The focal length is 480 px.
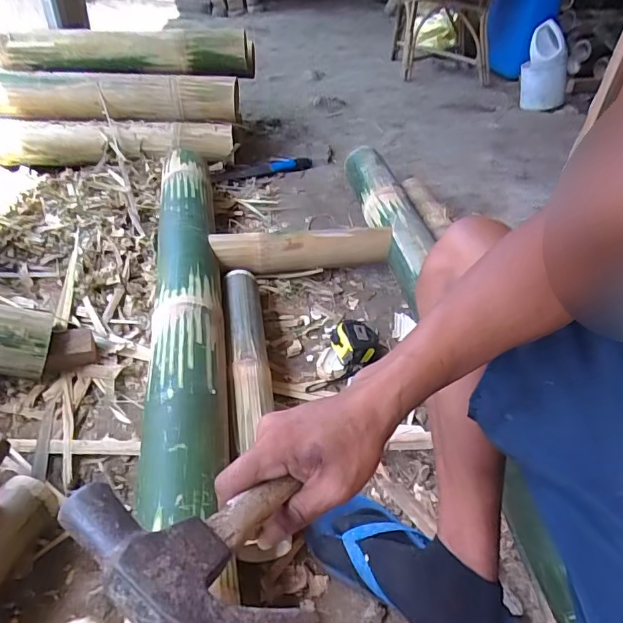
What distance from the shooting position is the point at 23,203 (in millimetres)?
1103

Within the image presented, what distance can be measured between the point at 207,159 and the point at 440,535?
99.7 cm

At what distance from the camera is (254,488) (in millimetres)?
305

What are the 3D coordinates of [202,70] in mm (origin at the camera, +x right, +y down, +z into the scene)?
(-274, -606, 1217)

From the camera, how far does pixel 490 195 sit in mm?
1338

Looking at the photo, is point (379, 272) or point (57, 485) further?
point (379, 272)

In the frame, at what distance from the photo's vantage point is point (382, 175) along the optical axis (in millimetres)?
1119

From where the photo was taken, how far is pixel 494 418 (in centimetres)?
44.8

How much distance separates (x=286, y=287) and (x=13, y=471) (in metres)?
0.527

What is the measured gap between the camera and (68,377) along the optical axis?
0.770m

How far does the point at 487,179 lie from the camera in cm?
138.6

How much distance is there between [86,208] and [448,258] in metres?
0.858

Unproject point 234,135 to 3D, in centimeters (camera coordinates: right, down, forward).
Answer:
(-19.6, -44.6, 122.7)

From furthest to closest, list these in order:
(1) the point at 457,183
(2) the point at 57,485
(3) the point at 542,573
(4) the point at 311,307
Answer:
(1) the point at 457,183, (4) the point at 311,307, (2) the point at 57,485, (3) the point at 542,573

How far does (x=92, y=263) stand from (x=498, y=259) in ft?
2.633

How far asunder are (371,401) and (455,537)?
0.263 metres

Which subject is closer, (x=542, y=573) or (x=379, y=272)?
(x=542, y=573)

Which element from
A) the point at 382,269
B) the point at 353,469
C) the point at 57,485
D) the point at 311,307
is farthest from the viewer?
the point at 382,269

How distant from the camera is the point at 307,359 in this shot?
837 millimetres

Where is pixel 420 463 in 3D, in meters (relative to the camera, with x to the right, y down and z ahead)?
(0.160, 0.224, 0.710)

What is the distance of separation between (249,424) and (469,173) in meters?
1.078

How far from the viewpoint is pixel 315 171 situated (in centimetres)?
135.2

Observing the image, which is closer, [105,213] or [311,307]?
[311,307]
